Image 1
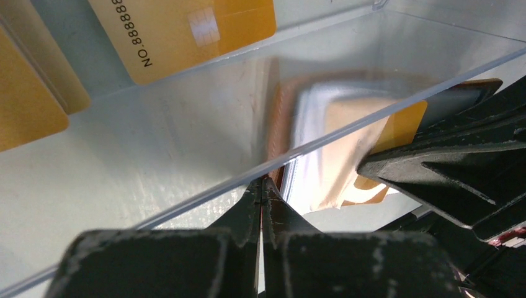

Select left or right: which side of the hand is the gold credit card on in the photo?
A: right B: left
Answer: B
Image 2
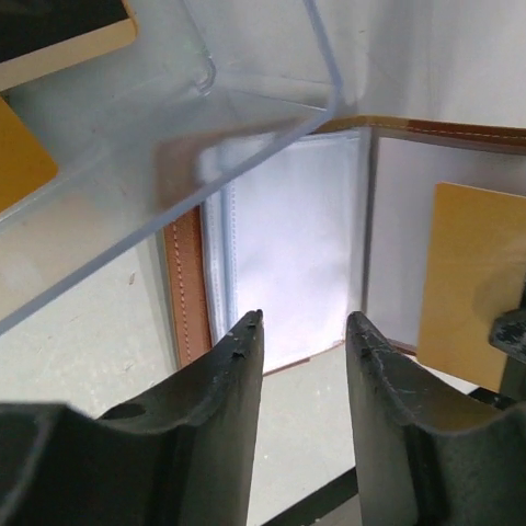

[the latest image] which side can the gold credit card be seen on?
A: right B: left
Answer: A
